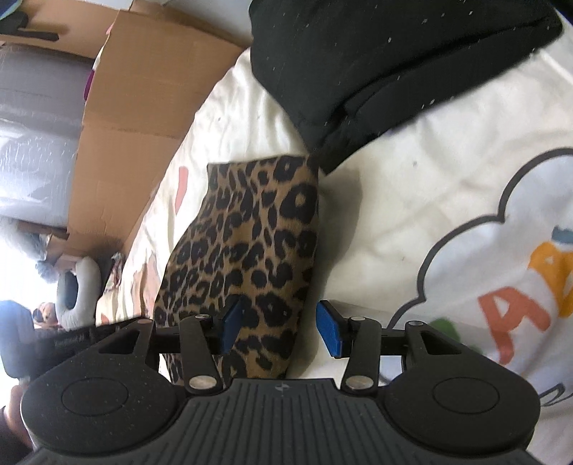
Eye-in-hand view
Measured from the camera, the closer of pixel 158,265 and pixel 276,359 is pixel 276,359.
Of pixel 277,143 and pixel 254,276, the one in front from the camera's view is pixel 254,276.
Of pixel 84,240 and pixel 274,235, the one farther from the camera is pixel 84,240.
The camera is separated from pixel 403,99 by 132 mm.
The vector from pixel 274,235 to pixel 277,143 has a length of 110 mm.
